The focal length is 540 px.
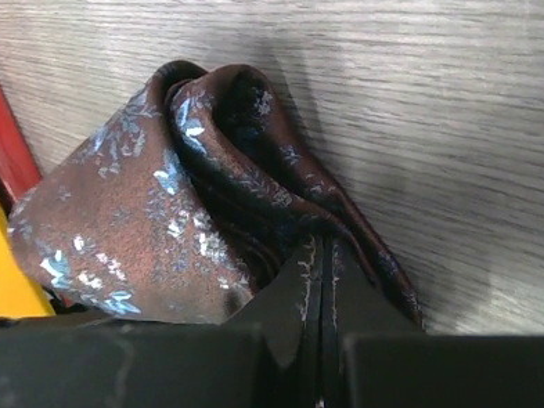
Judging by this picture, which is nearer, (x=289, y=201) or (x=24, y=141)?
(x=289, y=201)

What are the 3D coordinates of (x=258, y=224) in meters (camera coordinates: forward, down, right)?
(0.129, 0.005, -0.003)

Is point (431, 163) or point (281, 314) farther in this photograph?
point (431, 163)

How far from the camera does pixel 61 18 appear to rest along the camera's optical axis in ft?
0.69

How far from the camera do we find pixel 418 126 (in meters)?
0.11

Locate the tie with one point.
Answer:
(154, 202)

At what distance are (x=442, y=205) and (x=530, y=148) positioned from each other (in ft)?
0.09

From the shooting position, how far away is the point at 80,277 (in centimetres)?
14.4

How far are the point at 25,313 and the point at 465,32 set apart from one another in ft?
1.07

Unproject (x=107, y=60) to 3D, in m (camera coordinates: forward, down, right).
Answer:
(0.201, -0.052, -0.059)

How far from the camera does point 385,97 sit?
0.11 m

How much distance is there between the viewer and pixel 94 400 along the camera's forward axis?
0.111 feet

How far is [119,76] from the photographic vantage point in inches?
7.90

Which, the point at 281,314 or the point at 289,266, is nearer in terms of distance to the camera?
the point at 281,314

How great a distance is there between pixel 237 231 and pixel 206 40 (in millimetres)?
57

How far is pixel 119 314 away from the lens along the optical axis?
0.15m

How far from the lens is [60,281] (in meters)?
0.15

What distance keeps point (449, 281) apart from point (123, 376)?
0.351 feet
